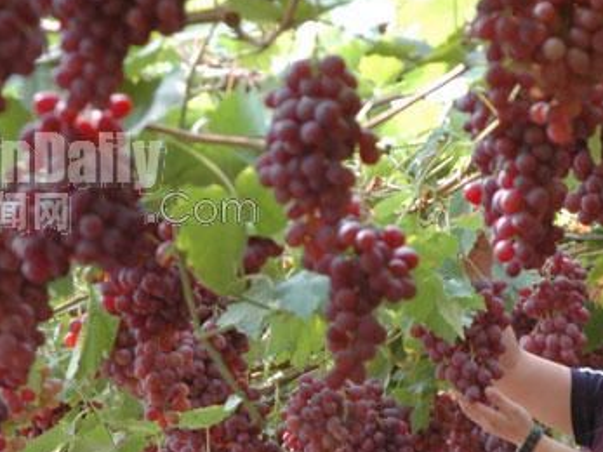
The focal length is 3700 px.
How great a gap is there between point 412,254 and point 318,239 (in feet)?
1.67

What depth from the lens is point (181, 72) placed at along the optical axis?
5867mm

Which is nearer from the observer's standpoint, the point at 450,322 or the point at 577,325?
the point at 450,322

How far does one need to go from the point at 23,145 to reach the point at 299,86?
395 mm

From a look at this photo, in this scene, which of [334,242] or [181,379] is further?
[181,379]

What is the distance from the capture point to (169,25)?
14.0 feet

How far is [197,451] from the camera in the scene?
10319 millimetres

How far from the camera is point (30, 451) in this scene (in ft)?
32.8

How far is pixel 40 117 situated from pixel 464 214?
409 centimetres

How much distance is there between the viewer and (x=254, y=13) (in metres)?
5.64

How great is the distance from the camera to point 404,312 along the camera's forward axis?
8480mm

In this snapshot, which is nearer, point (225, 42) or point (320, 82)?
point (320, 82)

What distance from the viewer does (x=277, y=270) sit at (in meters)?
8.27

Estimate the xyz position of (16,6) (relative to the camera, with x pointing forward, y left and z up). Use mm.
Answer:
(4130, 318, 245)

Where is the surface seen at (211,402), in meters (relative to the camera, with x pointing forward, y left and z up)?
(9.02, 0.22, -0.43)

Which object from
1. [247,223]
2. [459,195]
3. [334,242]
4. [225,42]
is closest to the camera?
[334,242]

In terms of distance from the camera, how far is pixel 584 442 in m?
9.53

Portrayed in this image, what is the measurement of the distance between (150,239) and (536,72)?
0.93 m

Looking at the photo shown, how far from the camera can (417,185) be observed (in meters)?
8.08

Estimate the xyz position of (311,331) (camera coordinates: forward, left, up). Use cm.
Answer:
(885, -2, -25)

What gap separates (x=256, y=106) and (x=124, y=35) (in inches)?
55.3

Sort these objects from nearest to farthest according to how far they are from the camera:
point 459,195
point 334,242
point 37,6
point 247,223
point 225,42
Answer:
point 37,6
point 334,242
point 247,223
point 225,42
point 459,195

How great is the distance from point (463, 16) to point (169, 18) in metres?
3.58
